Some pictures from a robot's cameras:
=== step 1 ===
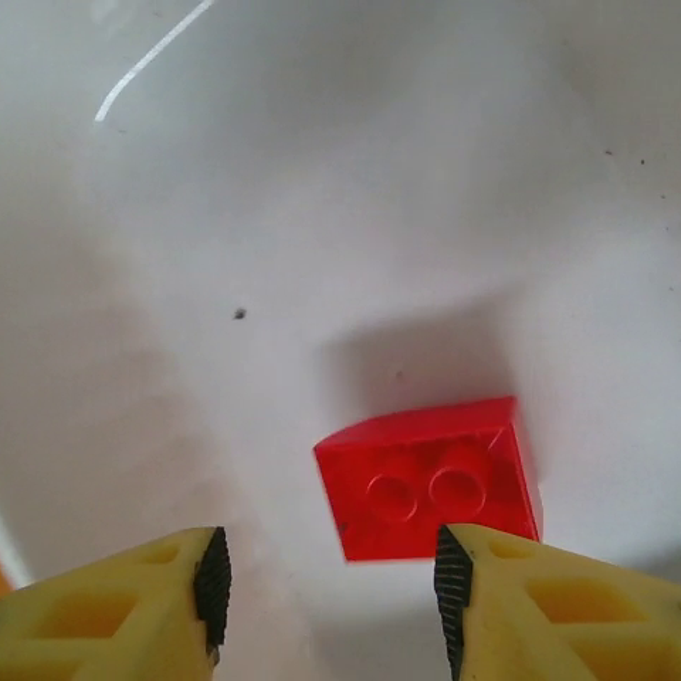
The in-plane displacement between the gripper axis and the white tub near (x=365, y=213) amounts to 0.9 centimetres right and 4.1 centimetres up.
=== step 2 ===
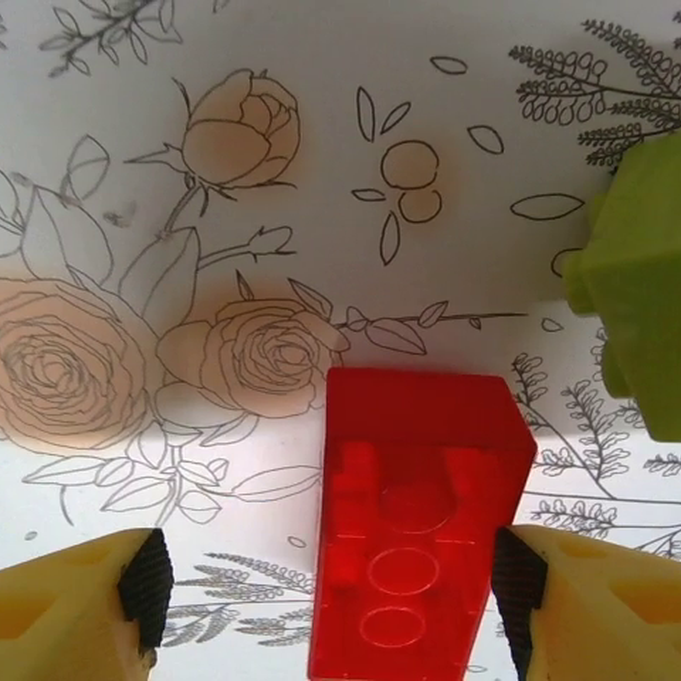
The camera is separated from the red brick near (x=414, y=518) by 9.0 centimetres.
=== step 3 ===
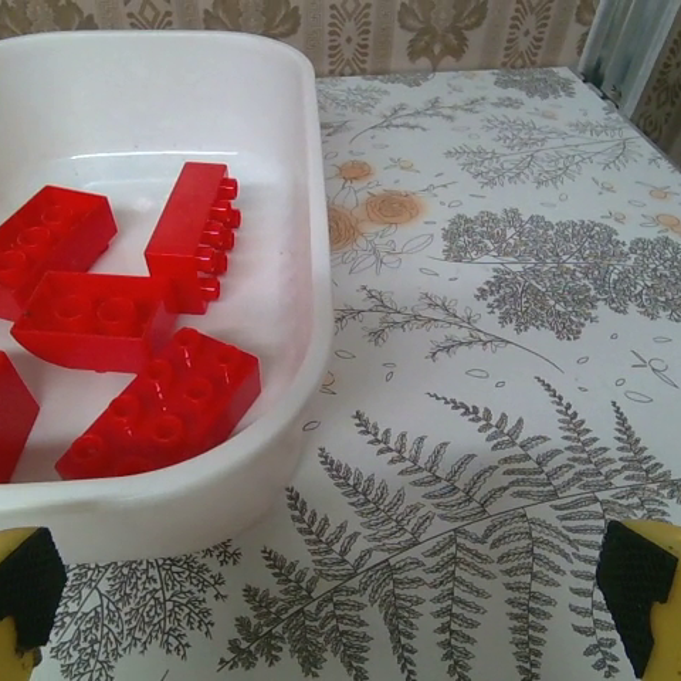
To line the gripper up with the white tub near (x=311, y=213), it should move 0.5 centimetres left and 3.5 centimetres up.
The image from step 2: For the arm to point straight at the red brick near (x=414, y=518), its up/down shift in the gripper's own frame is 0.7 centimetres up.
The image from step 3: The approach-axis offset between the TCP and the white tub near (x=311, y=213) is 10.0 centimetres.
